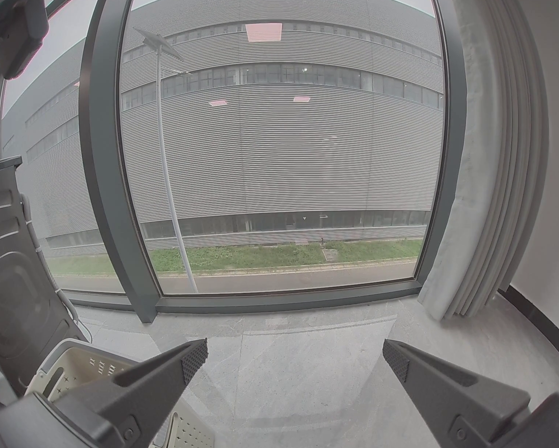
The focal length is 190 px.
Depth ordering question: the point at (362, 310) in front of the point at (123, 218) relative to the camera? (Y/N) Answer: N.
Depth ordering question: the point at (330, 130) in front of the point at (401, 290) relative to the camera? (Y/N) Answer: Y.
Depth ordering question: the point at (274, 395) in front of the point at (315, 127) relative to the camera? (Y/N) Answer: Y.
